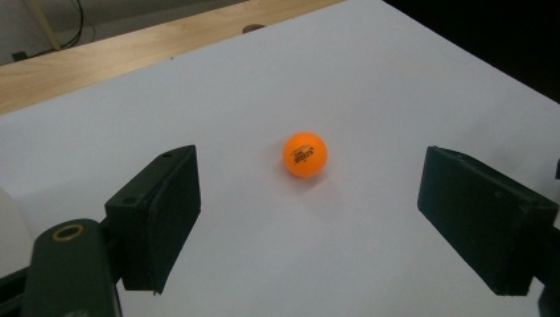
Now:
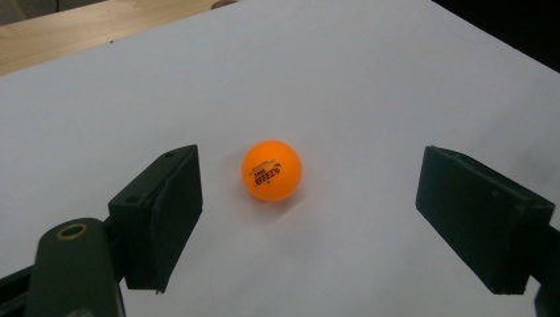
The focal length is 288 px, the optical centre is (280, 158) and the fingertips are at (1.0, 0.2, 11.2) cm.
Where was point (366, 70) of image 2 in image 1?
[372, 82]
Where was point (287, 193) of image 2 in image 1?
[315, 171]
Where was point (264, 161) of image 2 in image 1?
[301, 145]
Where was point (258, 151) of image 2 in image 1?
[296, 138]
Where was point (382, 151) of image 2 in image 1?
[387, 146]
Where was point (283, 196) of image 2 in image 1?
[312, 173]
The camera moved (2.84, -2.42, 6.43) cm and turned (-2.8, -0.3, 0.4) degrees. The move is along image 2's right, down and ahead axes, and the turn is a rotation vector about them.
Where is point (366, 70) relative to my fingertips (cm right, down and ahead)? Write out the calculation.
In image 1: (372, 82)
Lens distortion: small
With the camera's turn undone = (372, 82) rotated by (2.8, 0.3, -0.4) degrees = (374, 66)
Shift in x = 374 − 366 = 8 px, too small to triangulate
Depth by eye ≈ 29.7 cm
Right of the camera = (x − centre x) × depth / focal length = (366 − 280) × 29.7 / 288 = 8.9 cm
Down from the camera = (y − centre y) × depth / focal length = (70 − 158) × 29.7 / 288 = -9.1 cm
From the fingertips = (right, down, depth) − fingertips = (8.9, -9.1, 29.7) − (1.0, 0.2, 11.2) = (7.9, -9.3, 18.5) cm
Between the fingers? no
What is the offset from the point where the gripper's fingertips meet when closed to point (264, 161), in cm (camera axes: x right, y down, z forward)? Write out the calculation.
In image 1: (301, 145)
Lens distortion: small
With the camera's turn undone = (301, 145) rotated by (2.8, 0.3, -0.4) degrees = (302, 131)
Shift in x = 302 − 264 = 38 px
Pixels from centre = 302 − 280 = 22 px
Depth = (focal length × move right − pixels from centre × move ahead) / shift = (288 × 2.84 − 22 × 6.43) / 38 = (817.92 − 141.46) / 38 = 676.46 / 38 = 17.8 cm
Right of the camera = (x − centre x) × depth / focal length = (264 − 280) × 17.8 / 288 = -1.0 cm
Down from the camera = (y − centre y) × depth / focal length = (161 − 158) × 17.8 / 288 = 0.2 cm
From the fingertips = (right, down, depth) − fingertips = (-1.0, 0.2, 17.8) − (1.0, 0.2, 11.2) = (-2.0, 0.0, 6.6) cm
Between the fingers? no
